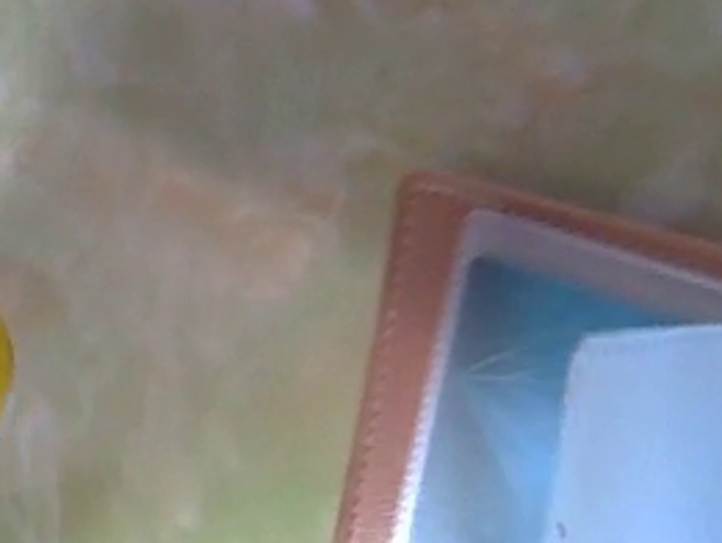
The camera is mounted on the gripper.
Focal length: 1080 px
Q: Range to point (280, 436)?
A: Roughly 19.5 cm
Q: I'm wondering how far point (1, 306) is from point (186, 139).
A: Roughly 8.4 cm
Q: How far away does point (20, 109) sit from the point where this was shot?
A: Roughly 26.0 cm
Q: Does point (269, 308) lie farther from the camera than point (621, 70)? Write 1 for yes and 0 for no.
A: 1
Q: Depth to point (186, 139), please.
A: Roughly 21.4 cm
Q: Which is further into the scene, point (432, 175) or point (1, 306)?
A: Point (1, 306)
